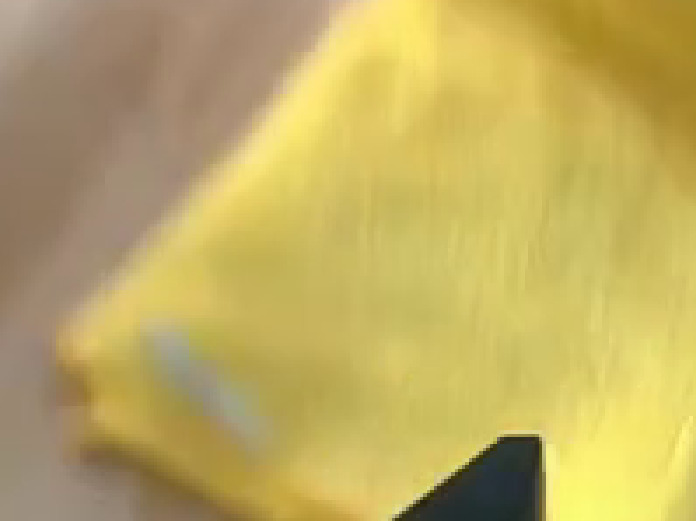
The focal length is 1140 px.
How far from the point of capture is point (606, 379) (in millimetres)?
293

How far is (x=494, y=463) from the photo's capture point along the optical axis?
9.7cm

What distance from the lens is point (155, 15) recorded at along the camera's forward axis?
13.44 inches

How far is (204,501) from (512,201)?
4.65 inches

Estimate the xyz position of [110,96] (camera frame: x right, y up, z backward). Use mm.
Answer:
(-60, 43, -322)

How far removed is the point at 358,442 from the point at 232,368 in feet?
0.111

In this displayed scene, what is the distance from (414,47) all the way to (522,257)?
7.4 cm

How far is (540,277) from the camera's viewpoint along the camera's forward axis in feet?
1.011

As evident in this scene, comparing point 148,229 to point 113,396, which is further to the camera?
point 148,229

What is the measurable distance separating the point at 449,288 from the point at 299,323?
0.041m

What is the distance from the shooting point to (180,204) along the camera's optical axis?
30.8 cm

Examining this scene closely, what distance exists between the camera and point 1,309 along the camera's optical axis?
11.13 inches

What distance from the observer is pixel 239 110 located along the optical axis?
328 millimetres

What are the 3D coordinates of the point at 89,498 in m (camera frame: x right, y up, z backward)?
(-0.054, -0.052, -0.261)

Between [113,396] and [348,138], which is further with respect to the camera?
[348,138]

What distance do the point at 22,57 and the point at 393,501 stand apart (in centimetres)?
15.4

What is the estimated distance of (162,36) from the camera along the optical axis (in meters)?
0.337

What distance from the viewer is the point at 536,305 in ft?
0.996

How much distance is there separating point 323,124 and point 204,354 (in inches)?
3.04

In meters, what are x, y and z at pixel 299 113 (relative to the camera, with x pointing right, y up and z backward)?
(-0.012, 0.040, -0.323)
